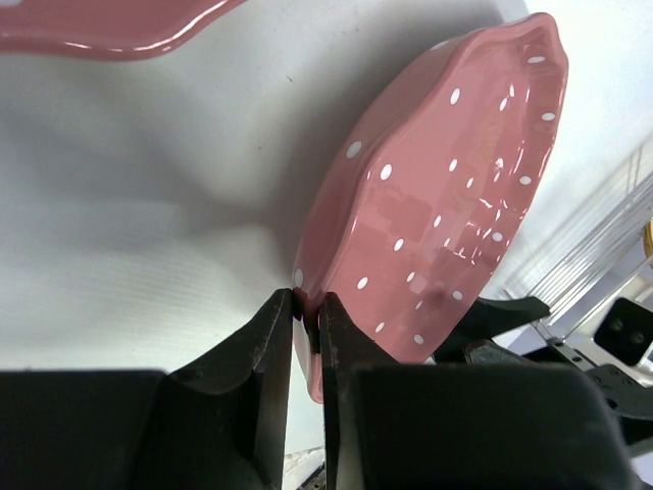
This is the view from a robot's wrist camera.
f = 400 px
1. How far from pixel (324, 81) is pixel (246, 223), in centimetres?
6cm
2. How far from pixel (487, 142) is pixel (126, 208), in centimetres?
17cm
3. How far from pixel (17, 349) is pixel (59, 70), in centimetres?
10cm
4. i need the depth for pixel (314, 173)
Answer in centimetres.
17cm
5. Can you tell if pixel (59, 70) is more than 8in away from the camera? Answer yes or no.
No
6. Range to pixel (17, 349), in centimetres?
14cm
